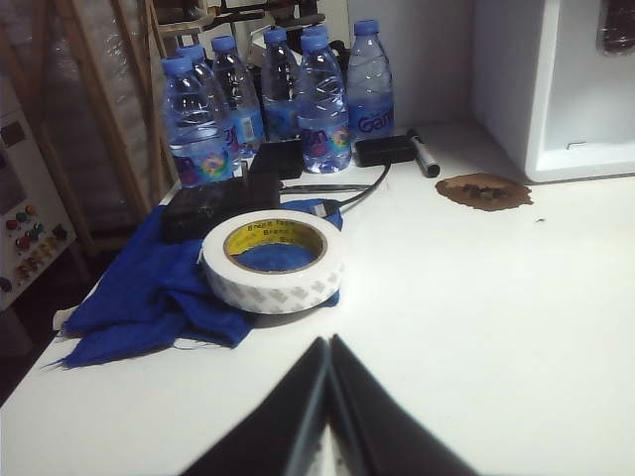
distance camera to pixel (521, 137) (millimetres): 494
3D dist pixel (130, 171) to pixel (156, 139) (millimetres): 227
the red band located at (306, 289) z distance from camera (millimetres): no red band in view
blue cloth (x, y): (150, 292)
